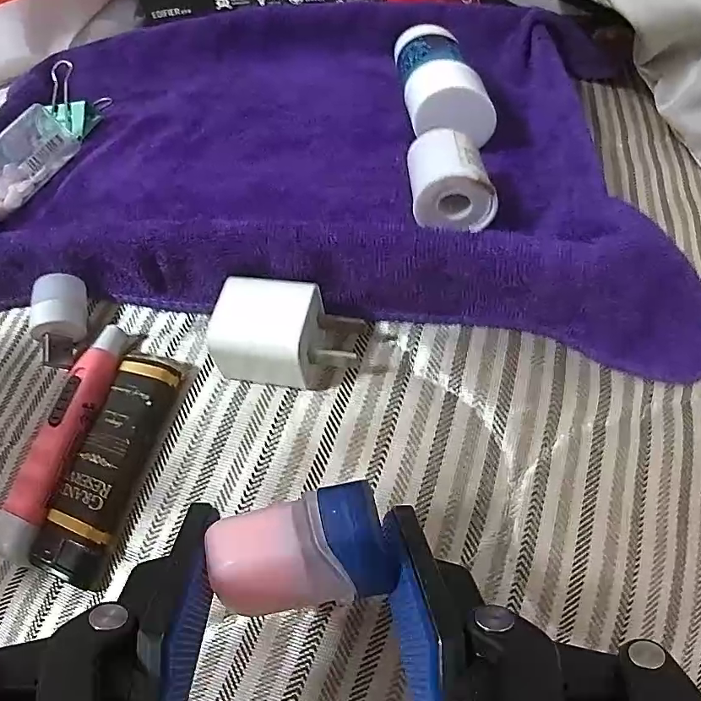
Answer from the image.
- Which is horizontally closer to the left edge of the image, the white rolls or the charger?
= the charger
- Suppose the white rolls gets carried past the charger to its far side. Would it go left or right across the image?
= left
- To drag a selection box from the center of the white rolls to the center of the charger in top-origin pixel coordinates, would the y displacement be positive or negative?
= positive
